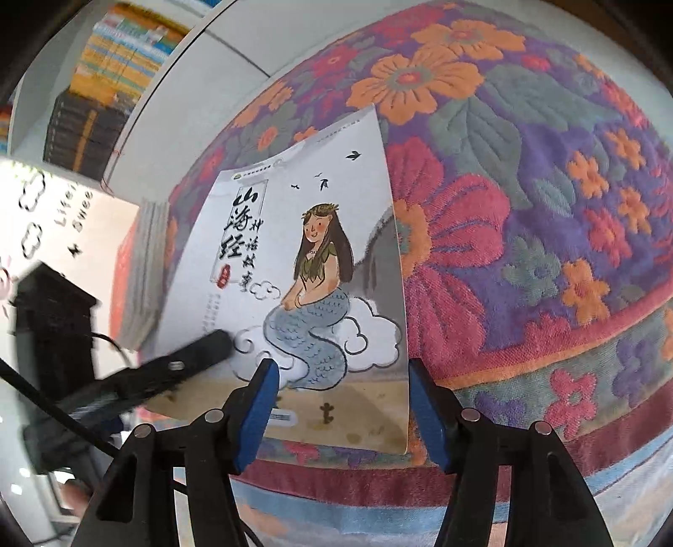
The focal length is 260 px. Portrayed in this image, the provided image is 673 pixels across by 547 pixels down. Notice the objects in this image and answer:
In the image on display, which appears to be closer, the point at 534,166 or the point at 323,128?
the point at 534,166

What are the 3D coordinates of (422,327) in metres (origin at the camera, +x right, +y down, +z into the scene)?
(0.038, 0.014, 0.115)

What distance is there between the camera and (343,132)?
6.64 inches

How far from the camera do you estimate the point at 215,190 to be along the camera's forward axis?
223 mm

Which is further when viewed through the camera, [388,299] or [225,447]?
[388,299]

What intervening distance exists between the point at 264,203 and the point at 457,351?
162 mm

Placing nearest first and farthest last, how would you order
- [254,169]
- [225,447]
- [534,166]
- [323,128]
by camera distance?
[225,447], [534,166], [323,128], [254,169]

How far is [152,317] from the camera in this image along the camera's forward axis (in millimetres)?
284

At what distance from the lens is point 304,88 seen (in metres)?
0.22

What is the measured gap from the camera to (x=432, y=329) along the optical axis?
11.2 cm

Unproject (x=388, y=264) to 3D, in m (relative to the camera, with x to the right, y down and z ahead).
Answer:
(0.024, -0.016, 0.128)

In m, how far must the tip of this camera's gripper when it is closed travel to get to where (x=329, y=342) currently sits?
0.01

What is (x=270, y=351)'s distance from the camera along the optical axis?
0.469 feet

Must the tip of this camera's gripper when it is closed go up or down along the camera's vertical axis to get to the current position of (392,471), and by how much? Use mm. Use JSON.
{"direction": "down", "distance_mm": 50}

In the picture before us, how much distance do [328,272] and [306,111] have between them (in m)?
0.18

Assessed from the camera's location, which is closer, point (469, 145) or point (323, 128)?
point (469, 145)

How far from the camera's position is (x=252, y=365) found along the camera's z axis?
0.467 feet

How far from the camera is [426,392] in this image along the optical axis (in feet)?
0.28

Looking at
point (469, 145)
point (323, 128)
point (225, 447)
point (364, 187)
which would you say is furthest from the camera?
point (323, 128)

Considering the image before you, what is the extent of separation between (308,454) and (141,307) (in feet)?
0.96

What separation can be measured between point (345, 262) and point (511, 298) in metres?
0.09

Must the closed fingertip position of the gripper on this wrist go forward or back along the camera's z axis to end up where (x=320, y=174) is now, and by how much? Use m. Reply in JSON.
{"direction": "forward", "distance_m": 0.035}

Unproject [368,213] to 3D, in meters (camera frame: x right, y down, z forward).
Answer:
(0.016, -0.047, 0.140)

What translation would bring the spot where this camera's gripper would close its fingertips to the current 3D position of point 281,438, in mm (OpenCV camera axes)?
(-35, 45, 2)

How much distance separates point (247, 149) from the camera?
25.2 cm

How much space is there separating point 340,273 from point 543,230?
107 mm
